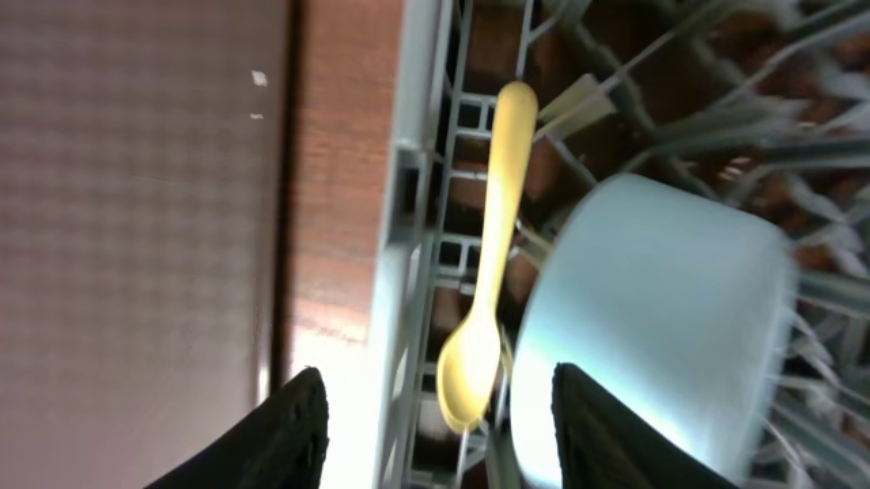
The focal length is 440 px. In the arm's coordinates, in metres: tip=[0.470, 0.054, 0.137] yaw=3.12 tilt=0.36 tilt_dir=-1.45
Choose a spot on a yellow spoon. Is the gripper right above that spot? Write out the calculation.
Yellow spoon: pixel (469, 355)
Spot straight below the gripper: (445, 292)
Gap right in the image ≈ 0.013 m
Gap up in the image ≈ -0.025 m
Image right, in the arm's axes = (cos(yaw), sin(yaw)) = (cos(3.12), sin(3.12)) = (-1.000, 0.022)
Image up, in the arm's axes = (-sin(yaw), cos(yaw)) = (-0.022, -1.000)
Move = gap right × image right + gap up × image up = 0.013 × (-1.000, 0.022) + (-0.025) × (-0.022, -1.000) = (-0.012, 0.025) m
Target = tip + move = (0.470, 0.054) + (-0.012, 0.025) = (0.458, 0.079) m
Distance to move = √((-0.012)² + 0.025²) = 0.028 m
Lined up (within 0.02 m)? 0.028 ≥ 0.02, so no
